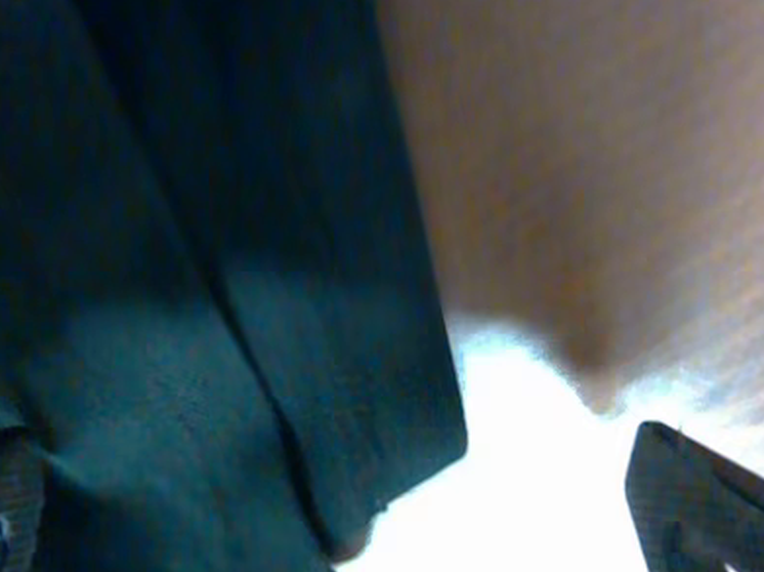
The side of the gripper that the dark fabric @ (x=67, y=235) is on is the left.
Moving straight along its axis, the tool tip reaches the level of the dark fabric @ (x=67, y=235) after 1.8 centimeters.
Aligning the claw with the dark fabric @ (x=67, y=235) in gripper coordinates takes 4.1 centimeters left and 3.1 centimeters up.
